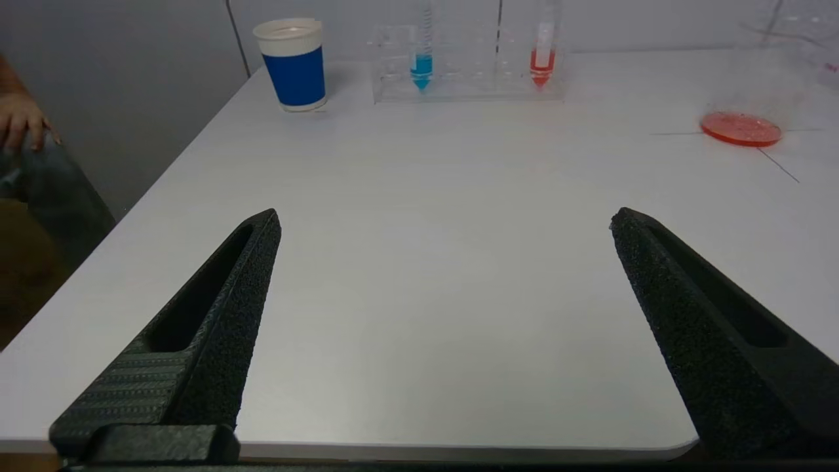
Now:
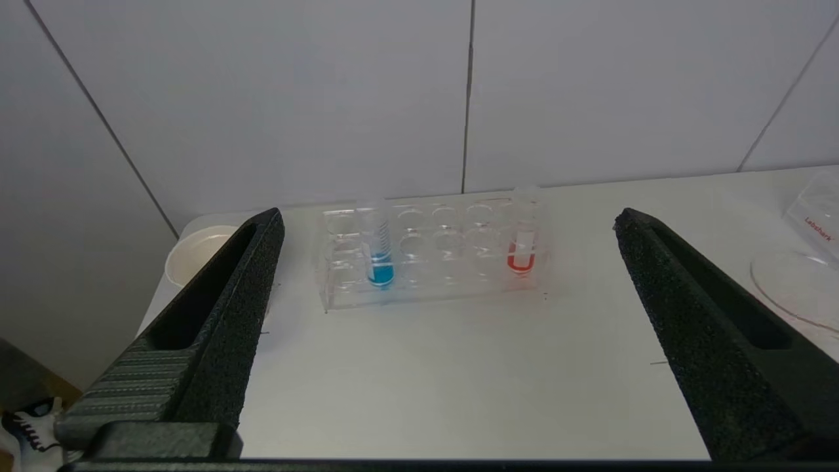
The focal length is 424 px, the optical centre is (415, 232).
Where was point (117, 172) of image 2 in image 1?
out of view
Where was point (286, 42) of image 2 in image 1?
out of view
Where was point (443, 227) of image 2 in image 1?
[479, 46]
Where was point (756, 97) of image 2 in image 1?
out of view
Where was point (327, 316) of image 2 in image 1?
[373, 101]
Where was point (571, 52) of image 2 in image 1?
out of view
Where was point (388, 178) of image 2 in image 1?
[434, 18]
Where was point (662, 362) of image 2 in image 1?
[667, 128]
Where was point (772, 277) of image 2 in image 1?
[785, 91]
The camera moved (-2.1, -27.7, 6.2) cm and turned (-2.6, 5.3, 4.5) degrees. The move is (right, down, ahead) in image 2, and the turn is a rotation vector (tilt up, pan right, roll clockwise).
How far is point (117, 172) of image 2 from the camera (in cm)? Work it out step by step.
Match in image 1: out of view, so can't triangulate
Depth by eye ≈ 51.7 cm
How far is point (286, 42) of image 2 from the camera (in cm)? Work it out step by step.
Match in image 1: out of view, so can't triangulate
Depth by eye ≈ 41.8 cm
